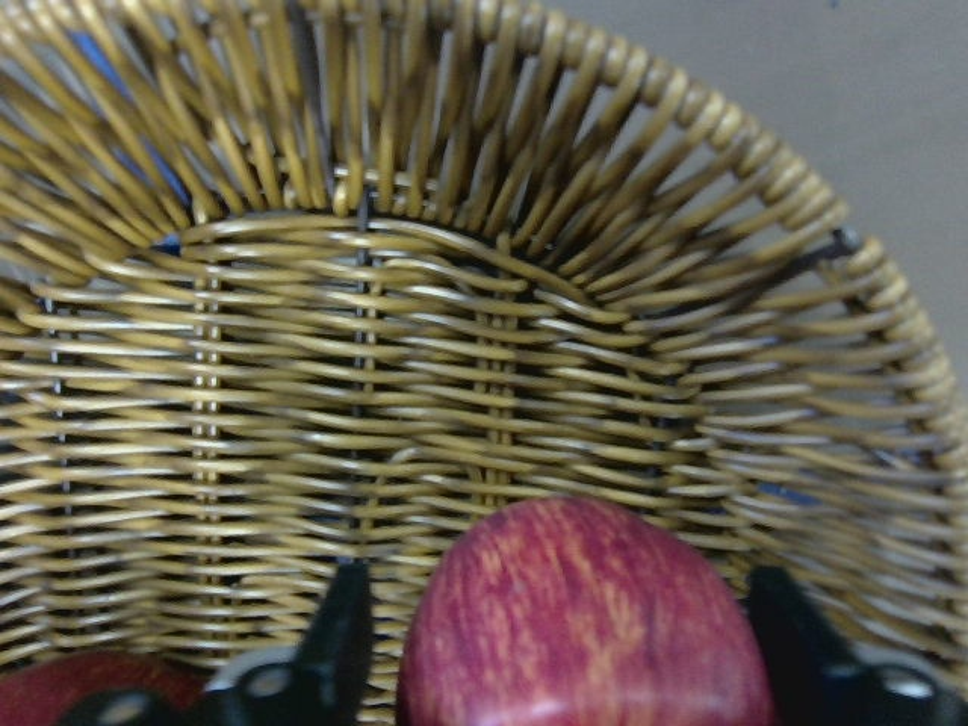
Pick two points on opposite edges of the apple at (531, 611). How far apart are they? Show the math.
Real size ≈ 5.1 cm
Edge pixels: (416, 611), (741, 611)
Size in the image = 741 - 416 = 325 px
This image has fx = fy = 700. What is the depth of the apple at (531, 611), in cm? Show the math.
Depth = focal length × real size / size in the image = 700 × 5.1 / 325 = 11.0 cm
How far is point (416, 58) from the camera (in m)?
0.11
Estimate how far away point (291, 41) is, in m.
0.11
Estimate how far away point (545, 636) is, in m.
0.10
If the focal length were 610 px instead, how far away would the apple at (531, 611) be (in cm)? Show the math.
Depth = focal length × real size / size in the image = 610 × 5.1 / 325 = 9.6 cm
